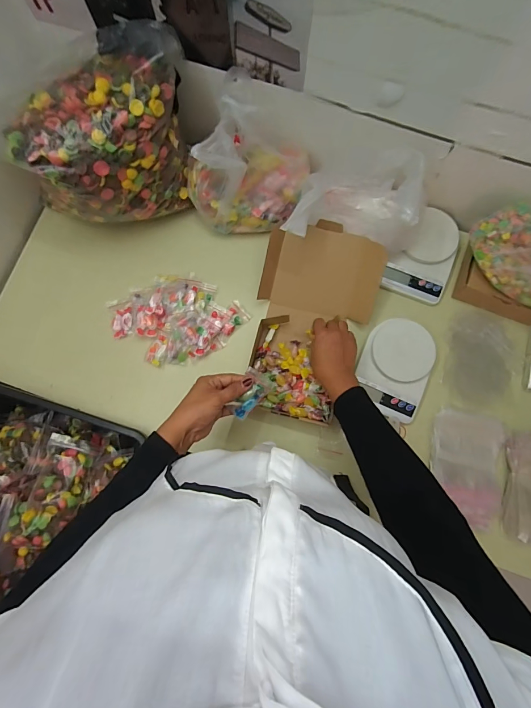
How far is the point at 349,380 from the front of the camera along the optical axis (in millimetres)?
540

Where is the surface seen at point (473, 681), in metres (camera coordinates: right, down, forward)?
(0.112, 0.176, 0.184)

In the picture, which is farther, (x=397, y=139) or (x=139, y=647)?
(x=397, y=139)

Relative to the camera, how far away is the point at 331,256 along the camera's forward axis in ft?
2.111

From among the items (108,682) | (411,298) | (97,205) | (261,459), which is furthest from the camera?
(411,298)

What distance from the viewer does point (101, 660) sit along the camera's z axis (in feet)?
0.569

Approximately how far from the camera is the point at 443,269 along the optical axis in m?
0.659

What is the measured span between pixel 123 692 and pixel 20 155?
0.643m

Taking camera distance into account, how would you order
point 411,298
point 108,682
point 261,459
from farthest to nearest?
point 411,298, point 261,459, point 108,682

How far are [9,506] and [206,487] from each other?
0.580m

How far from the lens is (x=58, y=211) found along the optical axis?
699 mm

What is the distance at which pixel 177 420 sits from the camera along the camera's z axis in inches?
17.85

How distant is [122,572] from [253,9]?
647 mm

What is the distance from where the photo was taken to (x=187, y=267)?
70.4 centimetres

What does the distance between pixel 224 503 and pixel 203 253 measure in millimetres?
540

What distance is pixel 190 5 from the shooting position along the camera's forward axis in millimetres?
473

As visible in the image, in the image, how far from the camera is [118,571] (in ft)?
0.748

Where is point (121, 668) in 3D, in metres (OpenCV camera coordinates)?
(-0.072, 0.157, 0.170)

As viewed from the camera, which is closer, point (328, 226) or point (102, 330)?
point (328, 226)

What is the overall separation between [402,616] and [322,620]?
0.049 metres

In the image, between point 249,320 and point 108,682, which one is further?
point 249,320

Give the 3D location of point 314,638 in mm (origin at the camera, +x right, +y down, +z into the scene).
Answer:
(28, 164, 197)

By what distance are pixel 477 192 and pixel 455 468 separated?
0.509 meters
